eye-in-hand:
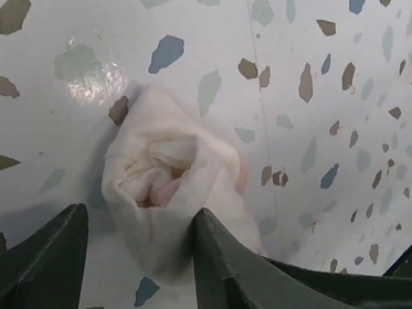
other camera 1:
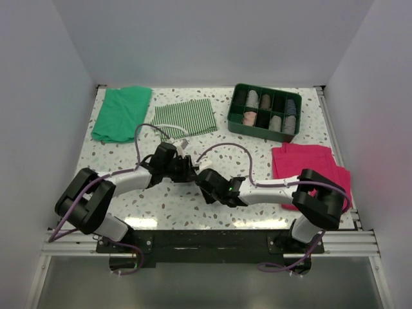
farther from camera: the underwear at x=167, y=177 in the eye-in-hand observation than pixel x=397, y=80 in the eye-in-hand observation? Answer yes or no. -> no
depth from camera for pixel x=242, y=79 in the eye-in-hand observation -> It's about 20.1cm away.
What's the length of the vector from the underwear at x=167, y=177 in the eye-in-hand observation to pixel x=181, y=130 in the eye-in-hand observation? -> I get 1.8cm.
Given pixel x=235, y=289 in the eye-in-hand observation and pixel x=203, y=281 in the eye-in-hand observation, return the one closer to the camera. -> Pixel x=235, y=289 in the eye-in-hand observation is closer.
